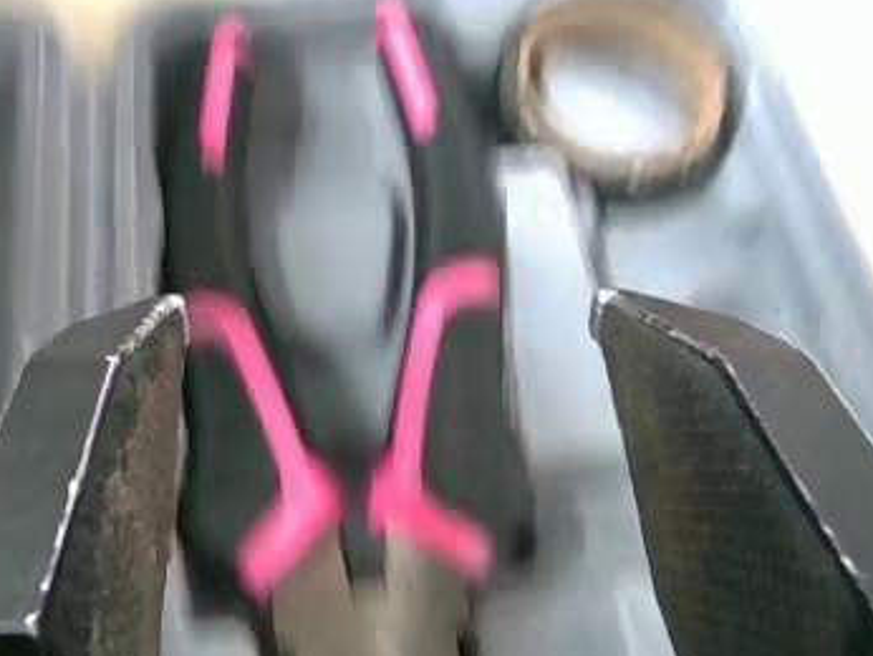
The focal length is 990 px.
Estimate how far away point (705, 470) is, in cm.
7.5
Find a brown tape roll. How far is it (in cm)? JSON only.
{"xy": [634, 21], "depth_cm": 18.8}
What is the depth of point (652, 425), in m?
0.089
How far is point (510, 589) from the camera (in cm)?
14.3
